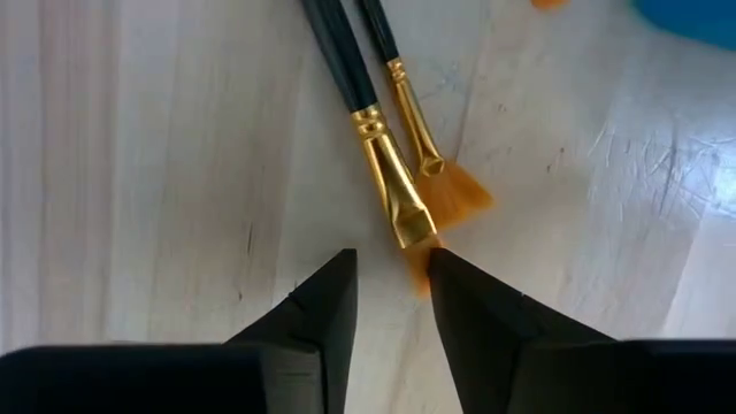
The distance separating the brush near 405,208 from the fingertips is 2.1 cm.
